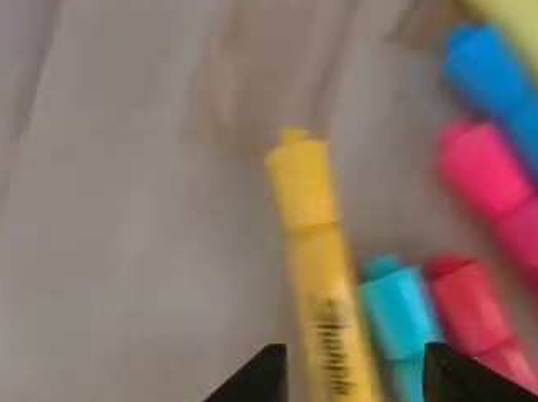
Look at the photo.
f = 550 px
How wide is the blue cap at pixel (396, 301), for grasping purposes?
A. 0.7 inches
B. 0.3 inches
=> A
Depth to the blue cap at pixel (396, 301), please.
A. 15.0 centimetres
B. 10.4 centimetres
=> A
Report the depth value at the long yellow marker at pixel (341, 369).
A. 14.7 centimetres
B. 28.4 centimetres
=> A
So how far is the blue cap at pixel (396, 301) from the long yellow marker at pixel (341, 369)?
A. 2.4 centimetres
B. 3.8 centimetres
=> A
